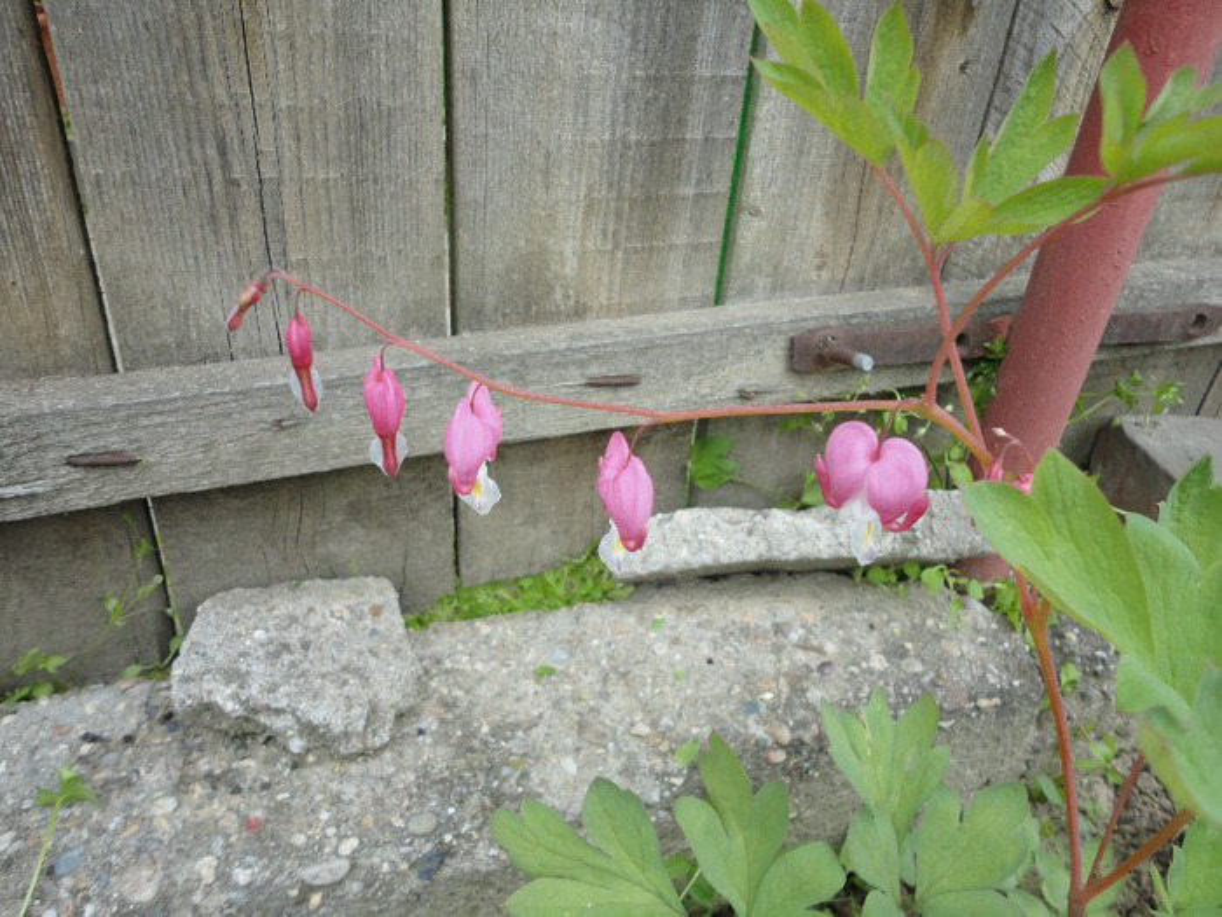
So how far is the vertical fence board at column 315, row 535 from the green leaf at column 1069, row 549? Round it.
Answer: 14 inches.
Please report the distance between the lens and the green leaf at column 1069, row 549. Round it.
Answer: 15 inches.
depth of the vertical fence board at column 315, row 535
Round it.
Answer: 25 inches.
